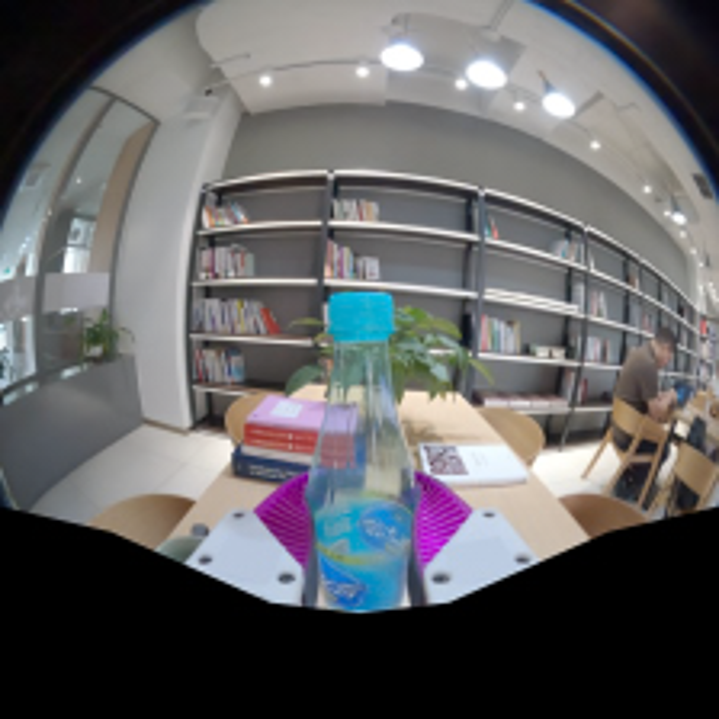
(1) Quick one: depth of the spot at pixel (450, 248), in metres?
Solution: 2.013
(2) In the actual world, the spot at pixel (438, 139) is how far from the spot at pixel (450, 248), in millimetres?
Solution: 1088
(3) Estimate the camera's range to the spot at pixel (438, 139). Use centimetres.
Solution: 183.1
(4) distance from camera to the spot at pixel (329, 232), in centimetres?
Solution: 181.6
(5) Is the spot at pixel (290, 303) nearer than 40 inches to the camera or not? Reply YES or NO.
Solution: NO
